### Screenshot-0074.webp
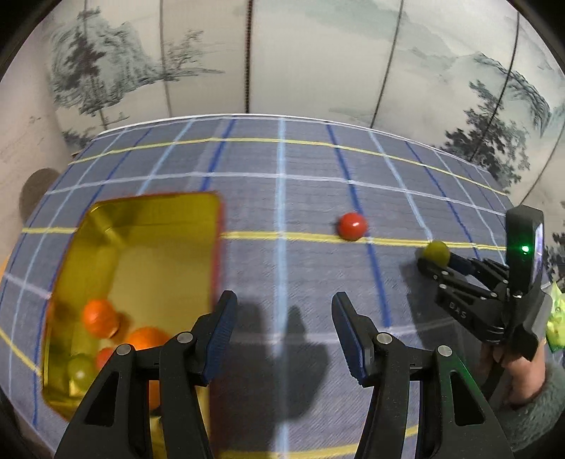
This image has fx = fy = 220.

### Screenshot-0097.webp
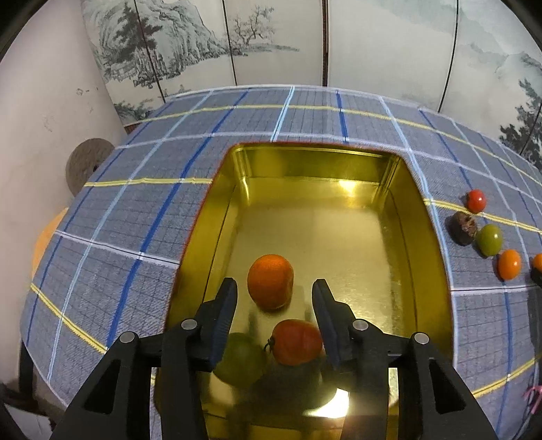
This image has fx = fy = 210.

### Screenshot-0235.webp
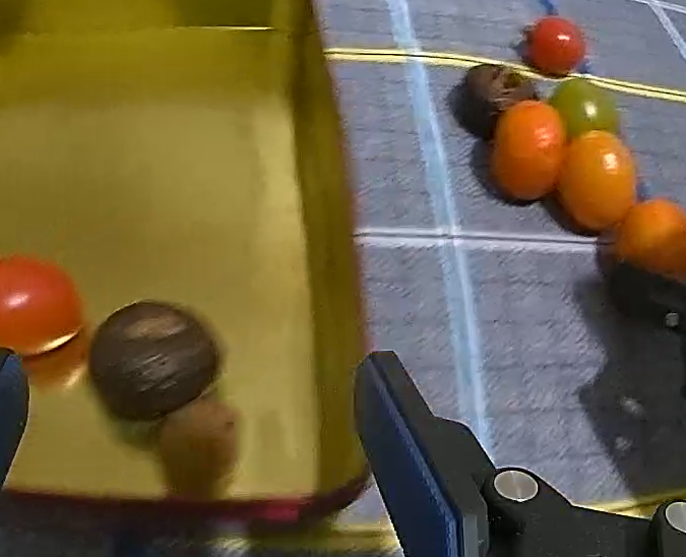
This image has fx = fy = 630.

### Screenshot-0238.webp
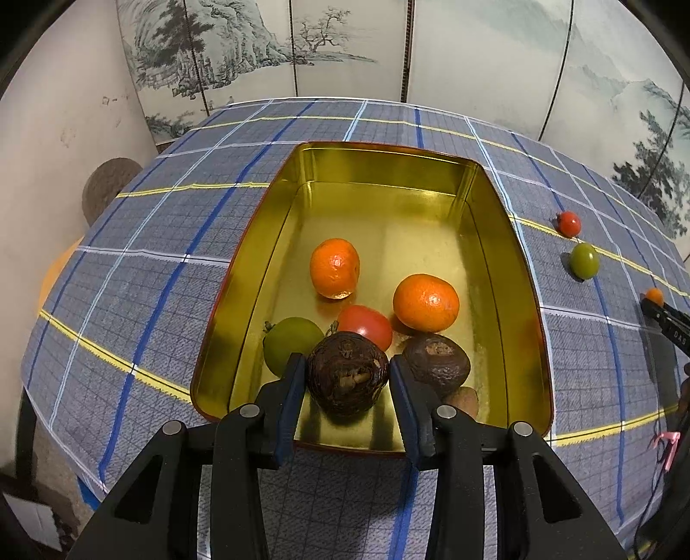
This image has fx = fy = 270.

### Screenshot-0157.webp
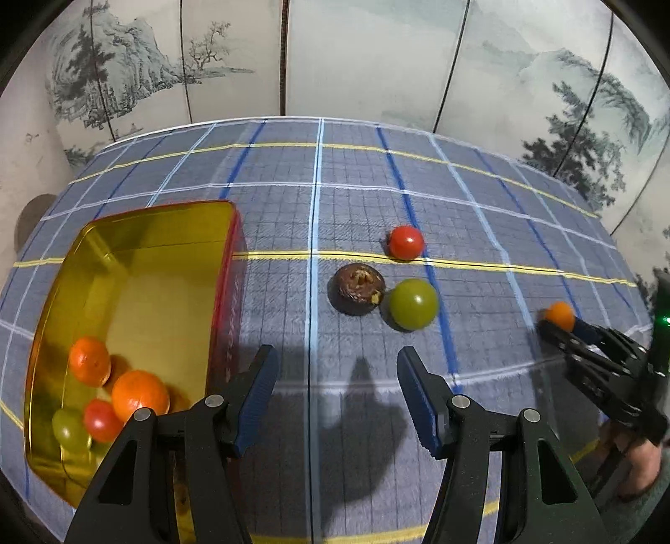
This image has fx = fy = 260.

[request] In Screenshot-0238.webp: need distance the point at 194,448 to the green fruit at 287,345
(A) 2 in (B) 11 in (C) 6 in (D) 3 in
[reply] (D) 3 in
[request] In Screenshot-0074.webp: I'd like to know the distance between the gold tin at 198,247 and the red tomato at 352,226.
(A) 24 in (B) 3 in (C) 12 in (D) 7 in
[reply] (D) 7 in
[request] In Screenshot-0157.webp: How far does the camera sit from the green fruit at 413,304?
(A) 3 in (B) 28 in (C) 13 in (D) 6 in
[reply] (D) 6 in
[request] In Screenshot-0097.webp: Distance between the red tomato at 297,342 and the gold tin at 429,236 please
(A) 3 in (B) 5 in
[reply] (B) 5 in
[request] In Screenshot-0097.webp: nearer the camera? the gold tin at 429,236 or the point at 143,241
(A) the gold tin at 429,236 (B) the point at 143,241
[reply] (A) the gold tin at 429,236
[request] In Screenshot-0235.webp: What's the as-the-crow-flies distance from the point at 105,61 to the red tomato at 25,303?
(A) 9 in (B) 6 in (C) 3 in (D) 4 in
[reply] (B) 6 in
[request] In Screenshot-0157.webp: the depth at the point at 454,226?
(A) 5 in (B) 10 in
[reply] (B) 10 in
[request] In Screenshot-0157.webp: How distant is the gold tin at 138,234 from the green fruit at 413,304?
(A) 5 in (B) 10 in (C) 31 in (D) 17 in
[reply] (B) 10 in
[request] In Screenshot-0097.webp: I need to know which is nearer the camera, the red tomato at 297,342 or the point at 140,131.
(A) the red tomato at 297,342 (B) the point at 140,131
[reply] (A) the red tomato at 297,342
